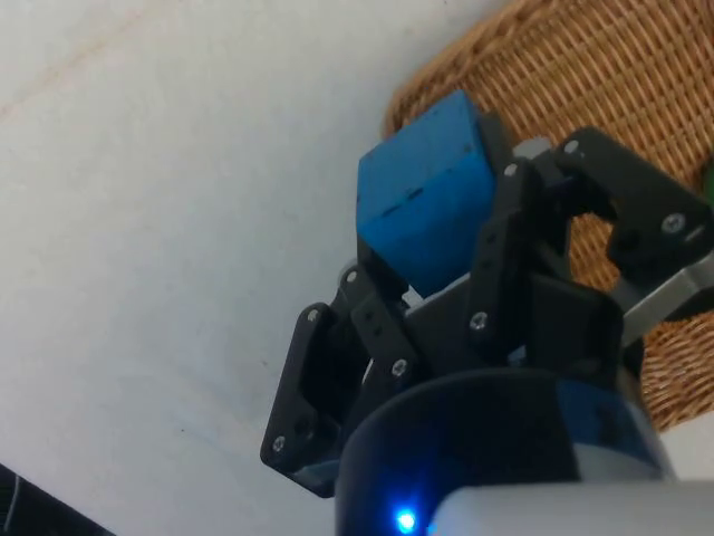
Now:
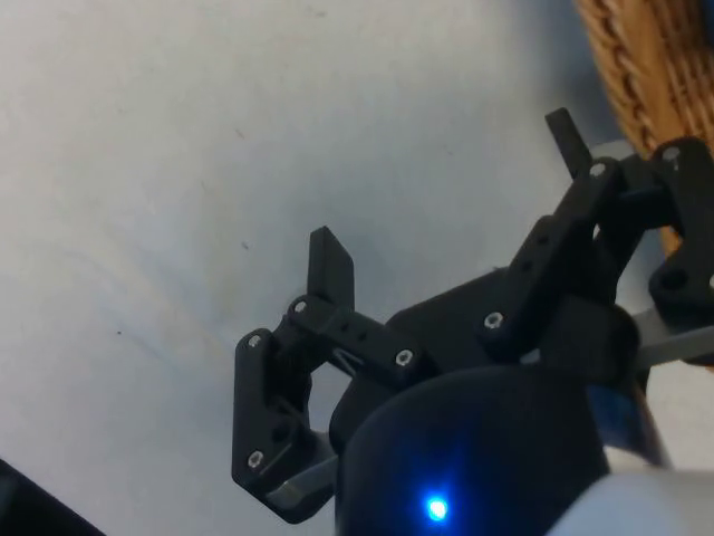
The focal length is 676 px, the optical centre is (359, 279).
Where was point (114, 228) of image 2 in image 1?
[169, 360]
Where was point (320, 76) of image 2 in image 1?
[296, 251]
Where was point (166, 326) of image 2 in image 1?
[215, 422]
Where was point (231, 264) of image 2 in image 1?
[255, 375]
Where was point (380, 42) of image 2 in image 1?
[333, 228]
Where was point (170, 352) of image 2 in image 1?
[220, 440]
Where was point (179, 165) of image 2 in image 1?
[209, 315]
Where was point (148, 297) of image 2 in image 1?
[199, 403]
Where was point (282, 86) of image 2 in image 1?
[272, 260]
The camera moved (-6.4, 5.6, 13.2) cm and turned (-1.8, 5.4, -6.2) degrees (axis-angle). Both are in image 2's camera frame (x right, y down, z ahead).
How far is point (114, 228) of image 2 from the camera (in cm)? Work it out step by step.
Match in image 1: (169, 360)
Lens distortion: small
With the camera's turn undone = (169, 360) rotated by (1.8, -5.4, 6.2) degrees = (92, 316)
Parallax in y = 316 - 228 = 88 px
Pixels from centre = 316 - 279 = 37 px
Depth = (focal length * move down - pixels from centre * move ahead) / parallax = (676 * 5.6 - 37 * 13.2) / 88 = (3785.6 - 488.4) / 88 = 3297.2 / 88 = 37.5 cm
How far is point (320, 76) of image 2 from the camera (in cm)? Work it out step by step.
Match in image 1: (296, 251)
Lens distortion: small
With the camera's turn undone = (296, 251) rotated by (1.8, -5.4, 6.2) degrees = (236, 219)
Parallax in y = 219 - 76 = 143 px
Pixels from centre = 219 - 279 = -60 px
Depth = (focal length * move down - pixels from centre * move ahead) / parallax = (676 * 5.6 - (-60) * 13.2) / 143 = (3785.6 - (-792)) / 143 = 4577.6 / 143 = 32.0 cm
